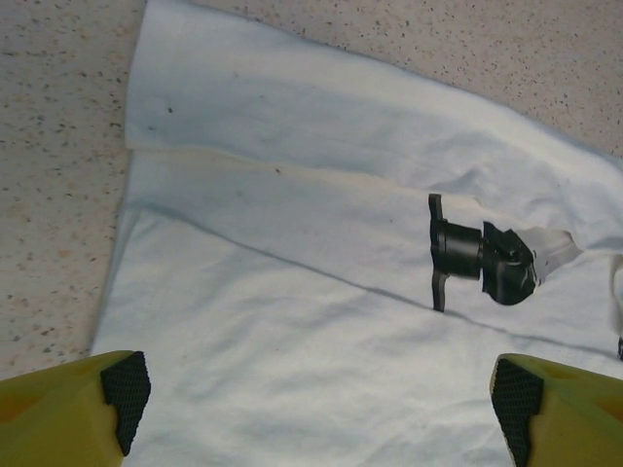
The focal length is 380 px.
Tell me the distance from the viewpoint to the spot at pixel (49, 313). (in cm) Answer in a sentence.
That's 18.3 cm.
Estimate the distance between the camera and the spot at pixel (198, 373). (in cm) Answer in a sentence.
That's 20.3 cm.
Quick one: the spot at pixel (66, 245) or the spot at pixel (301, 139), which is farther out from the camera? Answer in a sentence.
It would be the spot at pixel (301, 139).
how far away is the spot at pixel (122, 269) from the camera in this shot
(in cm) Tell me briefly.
19.7 cm or so.
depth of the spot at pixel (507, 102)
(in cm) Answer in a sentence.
That's 31.2 cm.
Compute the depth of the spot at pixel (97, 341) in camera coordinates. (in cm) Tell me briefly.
Depth: 18.9 cm.
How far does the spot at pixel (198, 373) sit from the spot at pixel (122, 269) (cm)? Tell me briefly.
About 6.8 cm.
